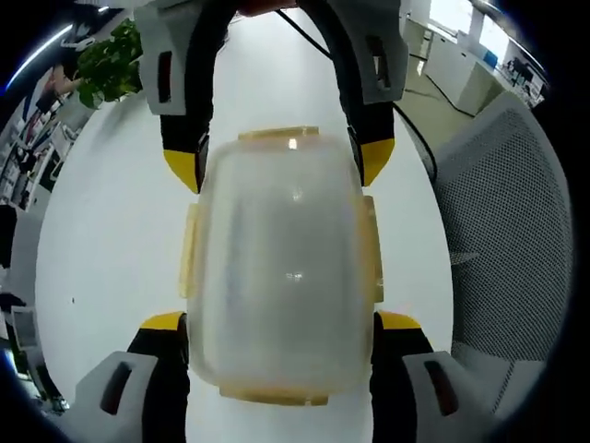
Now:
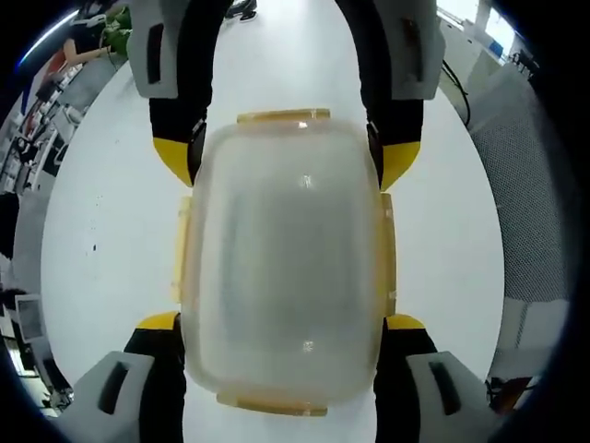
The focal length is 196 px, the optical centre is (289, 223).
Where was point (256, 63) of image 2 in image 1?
hidden
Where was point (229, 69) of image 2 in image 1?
hidden
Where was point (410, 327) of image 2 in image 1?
on the gripper
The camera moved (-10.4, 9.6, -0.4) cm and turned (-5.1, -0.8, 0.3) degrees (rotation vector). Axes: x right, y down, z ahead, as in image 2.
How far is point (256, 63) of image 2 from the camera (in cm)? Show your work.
In image 1: hidden, so can't triangulate
Depth ~ 25.0 cm
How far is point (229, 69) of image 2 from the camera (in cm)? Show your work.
In image 1: hidden, so can't triangulate
Depth ~ 25.4 cm
